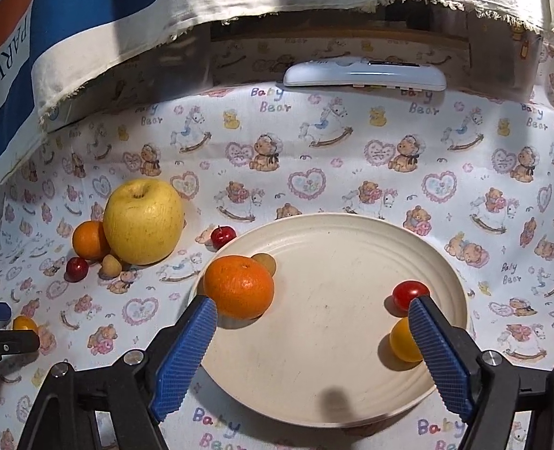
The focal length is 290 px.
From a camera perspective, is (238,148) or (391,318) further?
(238,148)

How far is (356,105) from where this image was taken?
226 millimetres

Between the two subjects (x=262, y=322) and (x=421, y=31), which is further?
(x=421, y=31)

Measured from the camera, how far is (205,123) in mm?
259

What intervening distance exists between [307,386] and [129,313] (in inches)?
6.40

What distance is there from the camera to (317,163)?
0.27 metres

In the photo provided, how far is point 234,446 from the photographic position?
127 mm

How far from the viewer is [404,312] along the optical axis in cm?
18.9

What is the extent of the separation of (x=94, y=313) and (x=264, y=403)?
0.603ft

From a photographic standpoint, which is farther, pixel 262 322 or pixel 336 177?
pixel 336 177

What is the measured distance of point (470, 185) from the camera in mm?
234

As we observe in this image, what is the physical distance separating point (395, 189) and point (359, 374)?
0.18m

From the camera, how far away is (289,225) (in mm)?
268

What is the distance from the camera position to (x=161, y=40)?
0.19 m

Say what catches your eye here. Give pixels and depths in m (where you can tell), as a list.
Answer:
- yellow tomato (403, 339): 0.150 m
- red cherry tomato (410, 292)
- mandarin (239, 287): 0.183 m
- small tan fruit (266, 262)
- cream plate (336, 373): 0.159 m

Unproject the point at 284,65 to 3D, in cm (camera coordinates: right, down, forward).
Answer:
(0.4, -18.9, 30.7)

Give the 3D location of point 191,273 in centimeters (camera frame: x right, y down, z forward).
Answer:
(-8.0, 4.5, 26.2)

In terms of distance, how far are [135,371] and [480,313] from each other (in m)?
0.25
